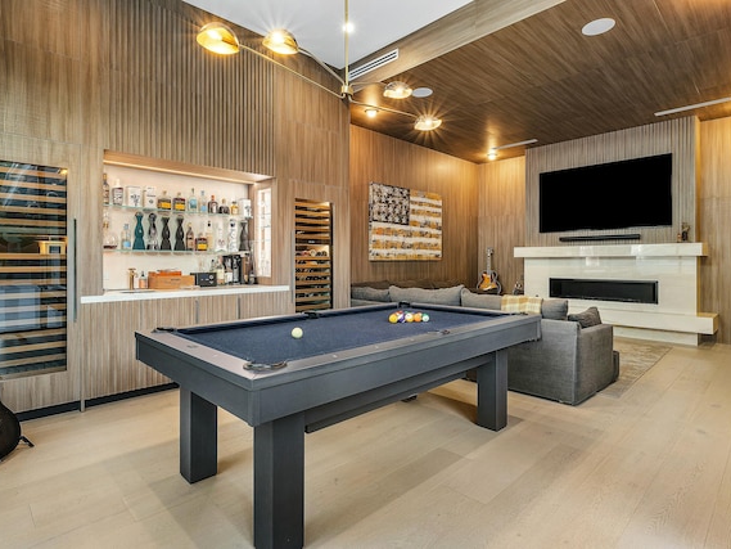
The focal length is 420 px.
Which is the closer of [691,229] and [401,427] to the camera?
[401,427]

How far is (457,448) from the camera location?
107 inches

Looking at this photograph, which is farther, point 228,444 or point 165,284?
point 165,284

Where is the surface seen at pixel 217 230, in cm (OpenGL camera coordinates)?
(-171, 50, -476)

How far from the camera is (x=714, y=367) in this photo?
4878 mm

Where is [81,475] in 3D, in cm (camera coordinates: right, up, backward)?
(-162, -115, -234)

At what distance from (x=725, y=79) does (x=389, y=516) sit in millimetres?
6069

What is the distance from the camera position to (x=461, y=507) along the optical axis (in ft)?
6.79

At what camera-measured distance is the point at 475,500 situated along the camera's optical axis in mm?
2121

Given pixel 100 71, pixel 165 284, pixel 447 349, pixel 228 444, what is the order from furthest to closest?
pixel 165 284 > pixel 100 71 > pixel 228 444 > pixel 447 349

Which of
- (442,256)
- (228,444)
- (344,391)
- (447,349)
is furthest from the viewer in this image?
(442,256)

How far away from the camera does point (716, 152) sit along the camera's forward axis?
631 cm

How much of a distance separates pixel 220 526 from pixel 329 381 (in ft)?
3.03

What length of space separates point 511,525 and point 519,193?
7672 mm

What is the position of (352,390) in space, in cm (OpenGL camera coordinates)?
(-6, -49, -178)

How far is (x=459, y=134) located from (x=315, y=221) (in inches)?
135

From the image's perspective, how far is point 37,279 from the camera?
10.6 ft

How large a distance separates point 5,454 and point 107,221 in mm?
2185

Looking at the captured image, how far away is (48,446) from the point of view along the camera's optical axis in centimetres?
268

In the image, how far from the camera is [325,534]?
73.4 inches

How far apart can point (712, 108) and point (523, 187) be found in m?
3.16

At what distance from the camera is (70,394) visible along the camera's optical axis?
3271mm

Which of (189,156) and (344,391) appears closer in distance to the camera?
(344,391)
